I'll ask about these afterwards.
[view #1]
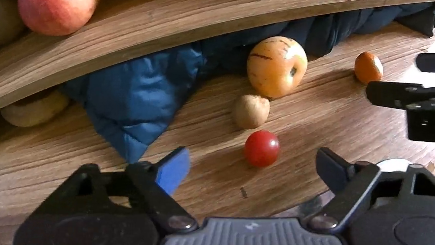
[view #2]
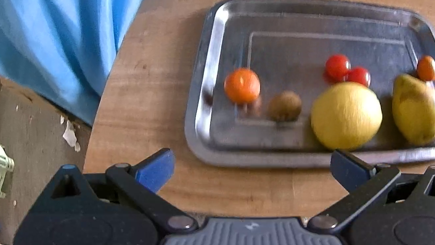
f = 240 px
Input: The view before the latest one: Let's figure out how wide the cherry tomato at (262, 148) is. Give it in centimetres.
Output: It's about 2.3 cm across.
